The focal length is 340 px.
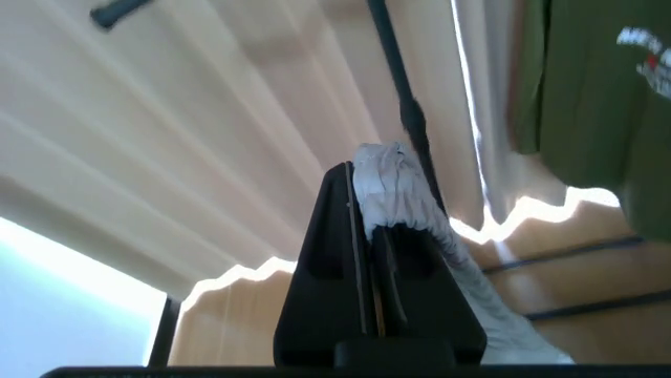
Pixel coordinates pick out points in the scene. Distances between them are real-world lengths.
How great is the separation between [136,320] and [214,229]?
618 millimetres

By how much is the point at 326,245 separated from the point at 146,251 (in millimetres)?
1333

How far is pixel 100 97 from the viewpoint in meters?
0.723

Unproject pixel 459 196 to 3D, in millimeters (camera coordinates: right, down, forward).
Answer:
(405, 25, 1065)

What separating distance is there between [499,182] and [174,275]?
1.268 metres

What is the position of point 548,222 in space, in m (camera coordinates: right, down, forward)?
(0.717, 0.109, 1.103)

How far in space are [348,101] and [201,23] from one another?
336mm

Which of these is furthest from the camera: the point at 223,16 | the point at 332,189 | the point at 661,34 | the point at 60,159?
the point at 60,159

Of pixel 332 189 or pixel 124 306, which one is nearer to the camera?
pixel 332 189

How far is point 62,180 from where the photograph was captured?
0.916 m

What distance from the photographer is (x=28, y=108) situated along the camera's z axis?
0.734 meters

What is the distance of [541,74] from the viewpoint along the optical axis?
65.2 centimetres

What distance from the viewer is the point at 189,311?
62.27 inches

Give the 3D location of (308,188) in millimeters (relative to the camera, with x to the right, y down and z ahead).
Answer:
(-66, -2, 1024)

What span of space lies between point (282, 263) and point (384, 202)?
132.8cm

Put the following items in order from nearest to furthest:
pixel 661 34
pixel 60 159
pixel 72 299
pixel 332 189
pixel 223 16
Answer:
1. pixel 332 189
2. pixel 661 34
3. pixel 223 16
4. pixel 60 159
5. pixel 72 299

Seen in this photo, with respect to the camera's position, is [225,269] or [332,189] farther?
[225,269]

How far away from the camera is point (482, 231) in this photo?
1179 millimetres

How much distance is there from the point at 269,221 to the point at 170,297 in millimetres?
765

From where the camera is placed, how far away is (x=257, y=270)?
56.12 inches

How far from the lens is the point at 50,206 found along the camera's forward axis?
99.9cm

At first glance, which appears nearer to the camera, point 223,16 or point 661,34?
point 661,34

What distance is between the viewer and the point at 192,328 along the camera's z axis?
1.524m
